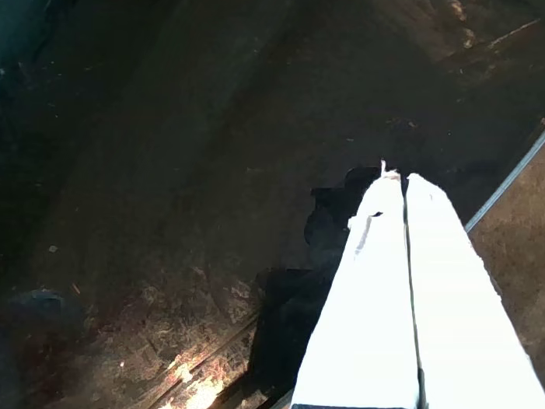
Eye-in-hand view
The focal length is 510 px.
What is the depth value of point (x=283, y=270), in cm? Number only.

13.7

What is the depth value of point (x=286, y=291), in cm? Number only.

13.7

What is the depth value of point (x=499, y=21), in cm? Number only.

12.7

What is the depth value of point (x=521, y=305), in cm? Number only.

53.6

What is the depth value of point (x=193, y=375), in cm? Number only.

14.2

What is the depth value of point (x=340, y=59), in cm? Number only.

13.4

